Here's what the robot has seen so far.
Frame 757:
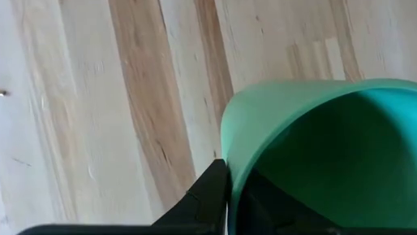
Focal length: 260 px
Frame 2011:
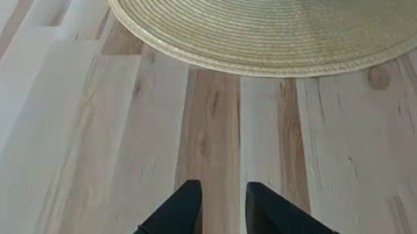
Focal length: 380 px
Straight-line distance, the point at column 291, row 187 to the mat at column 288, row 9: 19 centimetres.
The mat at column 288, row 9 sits 37 centimetres from the camera.
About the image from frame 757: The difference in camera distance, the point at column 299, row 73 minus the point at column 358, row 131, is 7 centimetres.
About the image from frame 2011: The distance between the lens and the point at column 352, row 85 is 30 centimetres.
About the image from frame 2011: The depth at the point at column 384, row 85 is 30 centimetres.
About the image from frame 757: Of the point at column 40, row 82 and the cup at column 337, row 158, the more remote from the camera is the point at column 40, row 82.
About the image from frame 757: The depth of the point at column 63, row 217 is 23 centimetres.
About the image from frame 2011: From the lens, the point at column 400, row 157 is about 26 centimetres away.
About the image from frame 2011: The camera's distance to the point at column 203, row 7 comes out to 38 centimetres.
